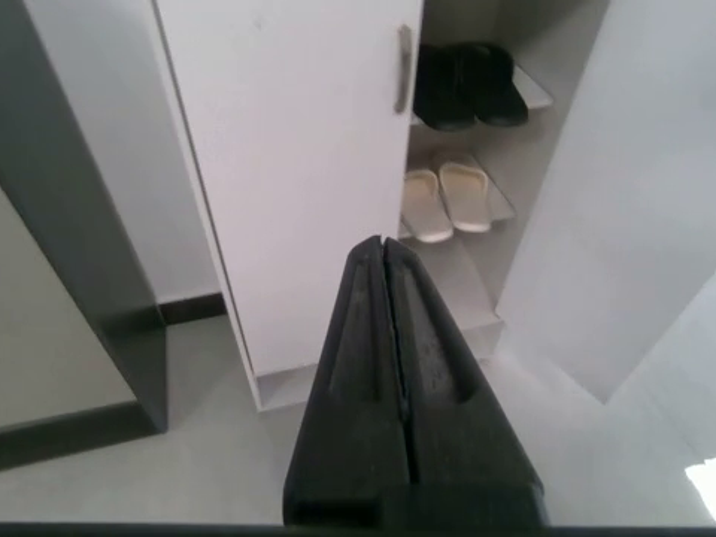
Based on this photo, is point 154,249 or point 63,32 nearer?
point 63,32

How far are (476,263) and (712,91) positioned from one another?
0.556m

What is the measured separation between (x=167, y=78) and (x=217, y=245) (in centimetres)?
21.5

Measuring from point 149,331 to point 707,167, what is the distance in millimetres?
912

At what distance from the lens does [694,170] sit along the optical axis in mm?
542

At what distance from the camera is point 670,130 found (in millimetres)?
546

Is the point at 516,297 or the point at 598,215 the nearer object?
the point at 598,215

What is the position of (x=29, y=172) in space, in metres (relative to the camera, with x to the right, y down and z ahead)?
(-0.364, -0.106, 0.530)

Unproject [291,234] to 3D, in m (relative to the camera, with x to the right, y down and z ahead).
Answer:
(-0.086, -0.043, 0.632)

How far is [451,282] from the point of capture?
100.2cm

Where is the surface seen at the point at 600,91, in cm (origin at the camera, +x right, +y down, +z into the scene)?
(28.9, -21.1, 59.7)

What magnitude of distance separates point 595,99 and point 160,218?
2.378 ft

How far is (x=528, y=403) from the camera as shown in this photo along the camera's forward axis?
3.232 feet

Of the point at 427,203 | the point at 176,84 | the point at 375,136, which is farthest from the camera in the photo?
the point at 427,203

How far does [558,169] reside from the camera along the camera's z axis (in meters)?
0.691

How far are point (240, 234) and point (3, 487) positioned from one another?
70.2 centimetres

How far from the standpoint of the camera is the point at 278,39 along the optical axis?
448 mm

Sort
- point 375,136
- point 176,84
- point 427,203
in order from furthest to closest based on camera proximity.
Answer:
point 427,203
point 375,136
point 176,84

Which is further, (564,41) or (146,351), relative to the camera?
(146,351)

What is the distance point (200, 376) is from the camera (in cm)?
101.0

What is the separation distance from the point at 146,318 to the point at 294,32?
26.78 inches

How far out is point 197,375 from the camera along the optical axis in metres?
1.012

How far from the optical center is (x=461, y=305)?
970 mm
